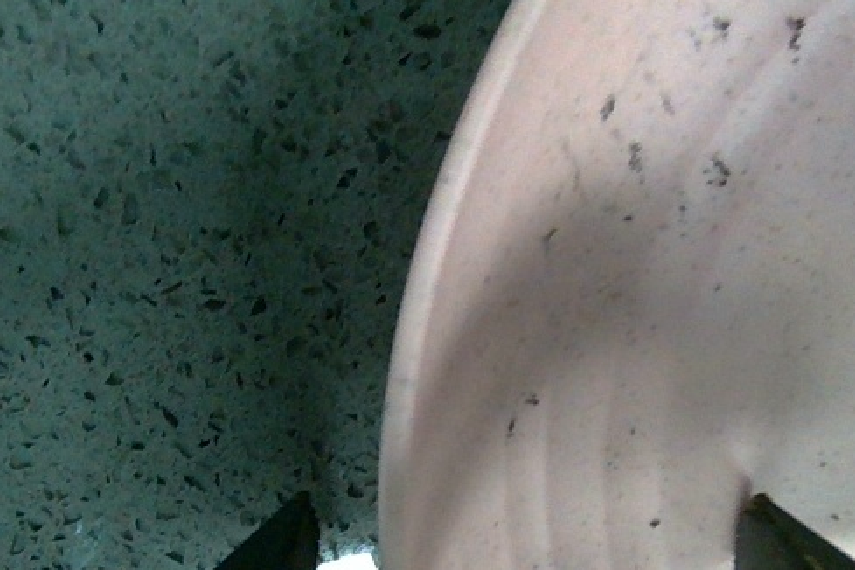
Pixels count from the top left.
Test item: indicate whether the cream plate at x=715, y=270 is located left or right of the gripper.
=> right
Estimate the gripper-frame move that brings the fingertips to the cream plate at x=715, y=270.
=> right 26 mm, up 34 mm and forward 12 mm
